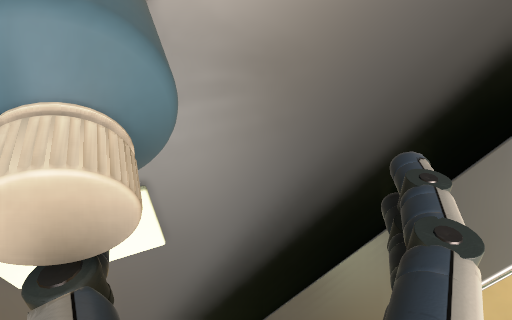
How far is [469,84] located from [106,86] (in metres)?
0.394

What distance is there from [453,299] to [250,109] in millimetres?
196

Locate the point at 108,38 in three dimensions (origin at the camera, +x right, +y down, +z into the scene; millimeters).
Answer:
(-39, -32, 73)

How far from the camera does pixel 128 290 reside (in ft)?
1.210

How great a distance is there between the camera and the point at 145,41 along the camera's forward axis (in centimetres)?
8.2

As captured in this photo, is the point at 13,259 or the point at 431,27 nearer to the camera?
the point at 13,259

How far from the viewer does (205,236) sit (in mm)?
346

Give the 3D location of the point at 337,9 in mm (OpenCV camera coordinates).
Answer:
(58, -106, 197)

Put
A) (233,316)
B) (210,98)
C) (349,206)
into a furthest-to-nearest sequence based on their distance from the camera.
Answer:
(233,316)
(349,206)
(210,98)

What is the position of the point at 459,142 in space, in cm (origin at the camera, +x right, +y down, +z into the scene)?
(31.7, -2.7, 43.4)

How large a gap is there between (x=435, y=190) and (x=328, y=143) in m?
0.224

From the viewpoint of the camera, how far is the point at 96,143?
0.202 ft

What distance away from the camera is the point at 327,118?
27.6 centimetres

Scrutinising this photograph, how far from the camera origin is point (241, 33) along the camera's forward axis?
18.3cm

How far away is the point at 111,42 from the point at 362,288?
35.3cm

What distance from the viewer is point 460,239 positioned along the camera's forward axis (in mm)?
66

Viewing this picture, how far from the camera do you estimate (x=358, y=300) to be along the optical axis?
0.328 m

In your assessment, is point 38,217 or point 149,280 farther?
point 149,280

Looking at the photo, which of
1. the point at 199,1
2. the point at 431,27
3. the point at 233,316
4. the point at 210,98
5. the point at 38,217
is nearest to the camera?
the point at 38,217

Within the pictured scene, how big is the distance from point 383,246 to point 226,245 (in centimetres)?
19.8

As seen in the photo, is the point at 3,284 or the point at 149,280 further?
the point at 149,280

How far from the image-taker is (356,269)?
0.338 metres

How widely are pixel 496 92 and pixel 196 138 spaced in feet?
1.300
